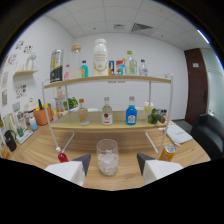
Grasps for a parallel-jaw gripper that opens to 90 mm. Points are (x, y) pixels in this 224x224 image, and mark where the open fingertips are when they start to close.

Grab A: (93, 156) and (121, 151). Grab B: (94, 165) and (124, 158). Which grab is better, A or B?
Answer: A

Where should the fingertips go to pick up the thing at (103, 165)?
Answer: [[94, 153], [121, 151]]

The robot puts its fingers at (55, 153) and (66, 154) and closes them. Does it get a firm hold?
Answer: Yes

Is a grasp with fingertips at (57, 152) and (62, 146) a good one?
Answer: No

